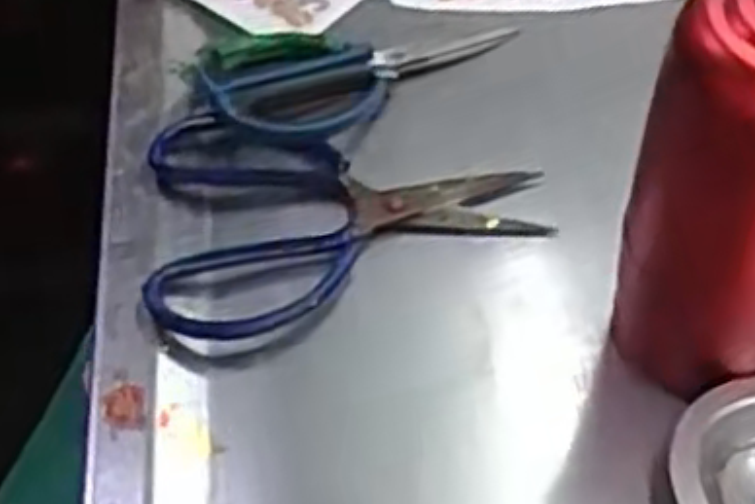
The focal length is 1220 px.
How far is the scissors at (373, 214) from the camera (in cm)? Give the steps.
Opposite edges: (150, 153), (542, 177)
Actual size parallel to the image plane ≈ 17.3 cm
Apparent size = √((542 - 150)² + (177 - 153)²) = 393 px
Depth = focal length · actual size / apparent size = 1220 · 17.3 / 393 = 53.7 cm
